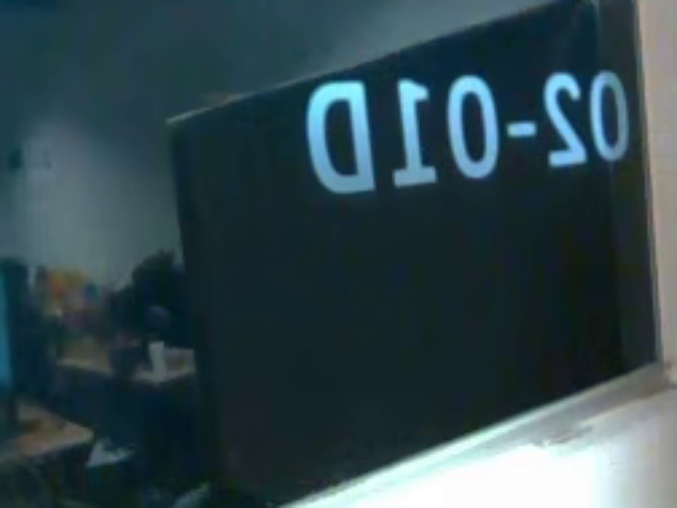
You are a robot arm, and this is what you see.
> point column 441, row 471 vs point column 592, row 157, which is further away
Point column 592, row 157
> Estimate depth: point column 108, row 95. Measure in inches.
20.9 inches
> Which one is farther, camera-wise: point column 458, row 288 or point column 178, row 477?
Point column 458, row 288
